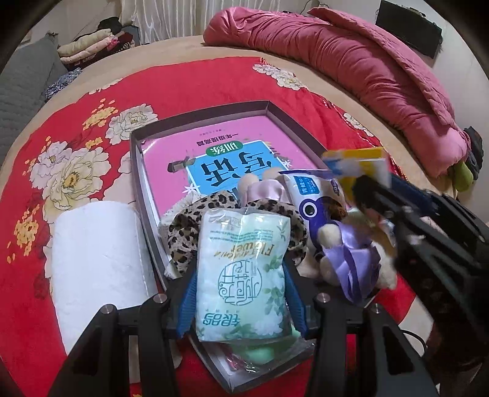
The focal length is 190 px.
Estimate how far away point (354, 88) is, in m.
0.441
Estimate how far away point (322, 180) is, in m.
0.156
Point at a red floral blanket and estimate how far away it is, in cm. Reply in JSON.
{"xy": [92, 126], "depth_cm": 26.8}
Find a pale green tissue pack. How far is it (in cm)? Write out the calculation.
Pixel: (243, 244)
Opposite edges: (197, 274), (284, 275)
Size in the image = √((284 − 197)² + (275 − 274)²) = 87 px
Real size ≈ 4.7 cm
Distance = focal length × real size ÷ size in the image = 190 × 4.7 ÷ 87 = 10.3 cm
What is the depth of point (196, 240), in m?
0.122
